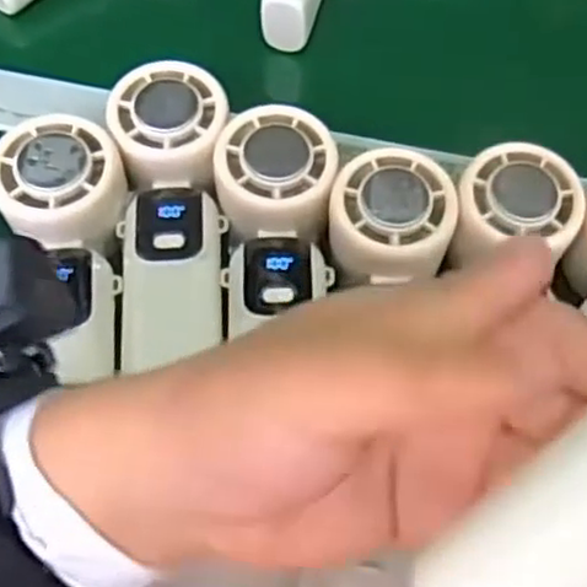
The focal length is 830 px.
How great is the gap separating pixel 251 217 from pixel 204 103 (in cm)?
5.9

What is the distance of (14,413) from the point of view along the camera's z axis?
227mm

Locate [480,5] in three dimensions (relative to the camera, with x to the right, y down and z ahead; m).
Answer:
(0.269, -0.415, 1.158)

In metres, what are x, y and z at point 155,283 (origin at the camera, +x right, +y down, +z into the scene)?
(-0.060, -0.005, 0.366)

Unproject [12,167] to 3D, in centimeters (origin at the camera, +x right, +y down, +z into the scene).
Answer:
(-12.1, -5.5, 36.4)

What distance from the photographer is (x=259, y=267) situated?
1.192 ft

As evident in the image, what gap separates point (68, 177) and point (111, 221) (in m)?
0.029

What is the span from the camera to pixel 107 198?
0.371m

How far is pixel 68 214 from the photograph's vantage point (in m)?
0.363

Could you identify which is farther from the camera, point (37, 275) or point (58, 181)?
point (58, 181)

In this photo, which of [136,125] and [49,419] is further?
[136,125]

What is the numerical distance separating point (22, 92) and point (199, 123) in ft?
0.458

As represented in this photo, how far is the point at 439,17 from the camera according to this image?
1181 millimetres

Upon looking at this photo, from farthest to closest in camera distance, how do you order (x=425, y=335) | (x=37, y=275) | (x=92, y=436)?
1. (x=37, y=275)
2. (x=92, y=436)
3. (x=425, y=335)

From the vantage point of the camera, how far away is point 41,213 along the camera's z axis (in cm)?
35.9

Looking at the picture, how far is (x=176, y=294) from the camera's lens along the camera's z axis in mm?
368

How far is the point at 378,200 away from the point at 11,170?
0.522 ft

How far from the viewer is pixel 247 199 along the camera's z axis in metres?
0.370

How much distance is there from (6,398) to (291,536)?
0.273ft

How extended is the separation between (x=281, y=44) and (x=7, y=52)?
17.0 cm

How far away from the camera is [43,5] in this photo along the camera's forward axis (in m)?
0.511

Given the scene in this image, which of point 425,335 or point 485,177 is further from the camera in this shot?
point 485,177

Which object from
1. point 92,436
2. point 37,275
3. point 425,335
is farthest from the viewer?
point 37,275
